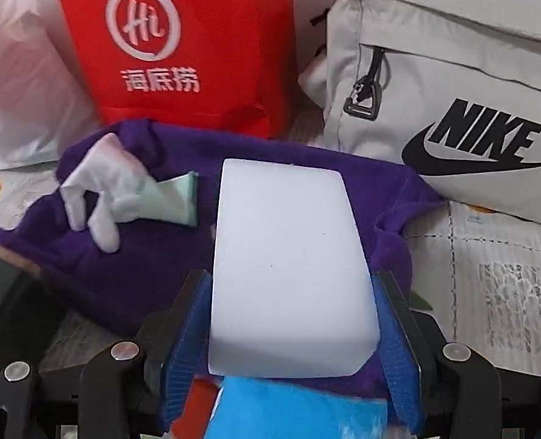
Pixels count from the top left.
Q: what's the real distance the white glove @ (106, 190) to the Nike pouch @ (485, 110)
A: 13.4 inches
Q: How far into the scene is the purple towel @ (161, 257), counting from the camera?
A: 12.3 inches
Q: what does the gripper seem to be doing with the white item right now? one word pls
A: holding
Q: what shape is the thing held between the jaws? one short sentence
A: It's a rectangular block shape with rounded edges.
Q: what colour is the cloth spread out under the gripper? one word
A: purple
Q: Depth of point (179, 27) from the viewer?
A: 11.9 inches
